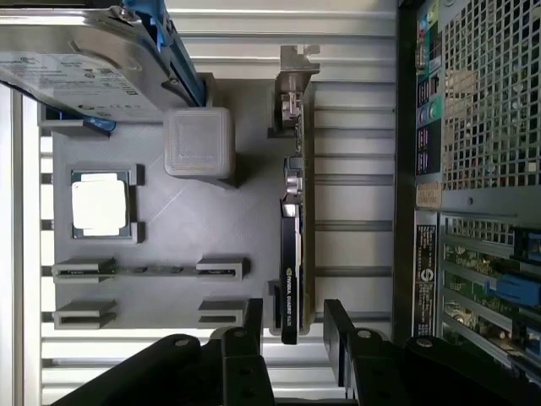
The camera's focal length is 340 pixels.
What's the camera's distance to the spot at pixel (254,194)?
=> Approx. 27.8 cm.
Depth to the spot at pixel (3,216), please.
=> Approx. 28.2 cm.
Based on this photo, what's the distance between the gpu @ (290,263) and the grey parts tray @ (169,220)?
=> Approx. 12.2 cm.
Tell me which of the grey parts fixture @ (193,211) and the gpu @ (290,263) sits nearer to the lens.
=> The gpu.
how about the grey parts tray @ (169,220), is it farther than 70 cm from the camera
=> No.
